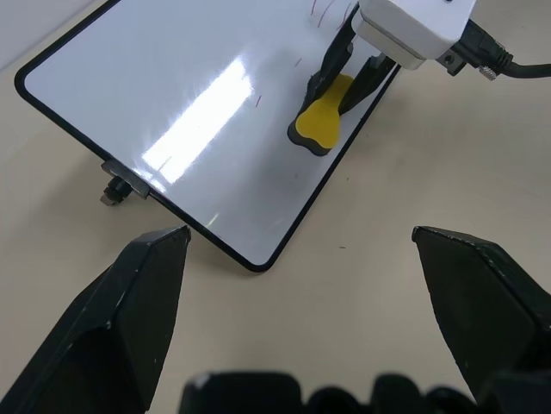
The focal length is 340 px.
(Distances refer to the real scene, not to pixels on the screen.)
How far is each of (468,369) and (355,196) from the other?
18.4 cm

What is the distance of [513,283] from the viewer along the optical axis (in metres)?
0.07

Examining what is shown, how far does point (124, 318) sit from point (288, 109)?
208mm

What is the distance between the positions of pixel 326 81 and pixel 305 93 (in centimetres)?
2.4

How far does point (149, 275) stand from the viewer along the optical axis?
0.231 ft

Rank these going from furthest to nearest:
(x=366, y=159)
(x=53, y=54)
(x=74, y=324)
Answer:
(x=366, y=159), (x=53, y=54), (x=74, y=324)

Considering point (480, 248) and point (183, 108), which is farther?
point (183, 108)

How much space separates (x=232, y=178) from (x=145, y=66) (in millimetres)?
88

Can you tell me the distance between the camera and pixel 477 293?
73 millimetres

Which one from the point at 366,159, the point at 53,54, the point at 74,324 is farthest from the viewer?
the point at 366,159

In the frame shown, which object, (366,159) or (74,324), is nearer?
(74,324)

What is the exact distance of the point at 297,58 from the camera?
0.25 meters

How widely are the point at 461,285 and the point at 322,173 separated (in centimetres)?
18.0

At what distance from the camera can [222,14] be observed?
23.3 centimetres

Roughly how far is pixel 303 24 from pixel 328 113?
0.07 metres

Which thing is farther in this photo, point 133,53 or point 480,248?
point 133,53

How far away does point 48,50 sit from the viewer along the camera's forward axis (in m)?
0.20

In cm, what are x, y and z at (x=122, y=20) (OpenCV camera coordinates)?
(-9.5, -11.7, 20.9)

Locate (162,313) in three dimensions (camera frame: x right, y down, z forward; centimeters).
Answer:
(-2.6, 2.4, 7.7)

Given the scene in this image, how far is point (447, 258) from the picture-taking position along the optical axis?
86 mm

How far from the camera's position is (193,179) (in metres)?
0.22

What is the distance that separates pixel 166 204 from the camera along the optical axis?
0.697ft

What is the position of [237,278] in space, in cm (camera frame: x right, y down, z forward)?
(-2.7, 4.9, 23.8)
